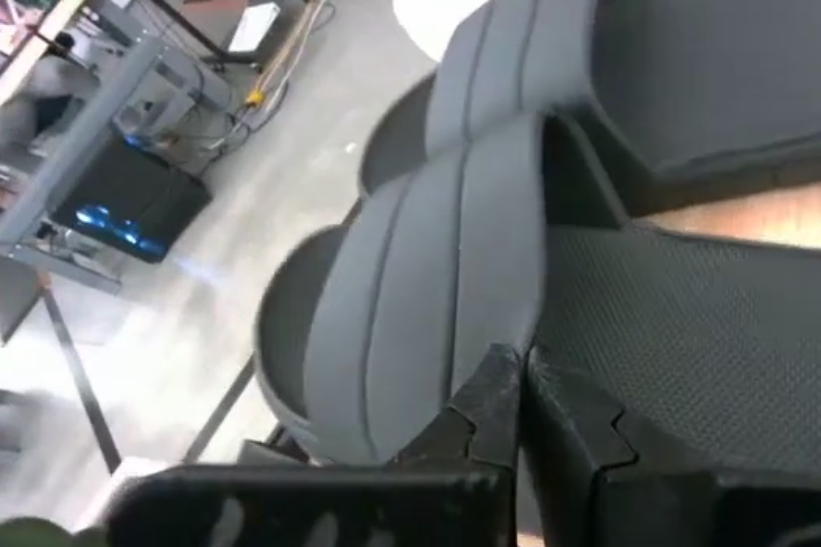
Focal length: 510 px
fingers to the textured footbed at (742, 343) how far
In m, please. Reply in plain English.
About 0.064 meters from the textured footbed at (742, 343).

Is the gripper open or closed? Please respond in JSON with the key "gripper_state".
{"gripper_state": "closed"}

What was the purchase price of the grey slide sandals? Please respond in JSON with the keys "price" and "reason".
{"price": null, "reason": "The purchase price cannot be determined from the photo."}

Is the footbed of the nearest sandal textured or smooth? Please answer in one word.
Textured

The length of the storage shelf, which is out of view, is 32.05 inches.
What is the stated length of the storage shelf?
The stated length of the storage shelf is 32.05 inches.

